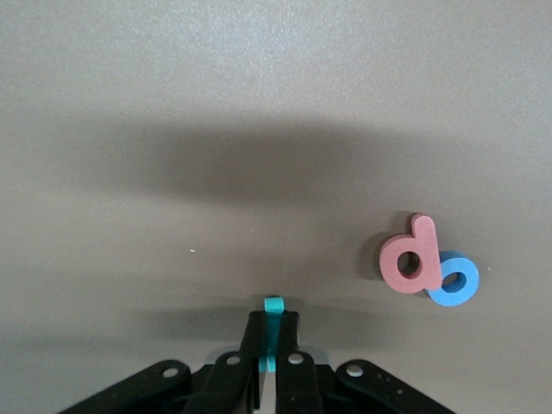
Prompt: Would a move to the left bring the gripper in line with the pink letter at pixel (409, 263)?
Response: No

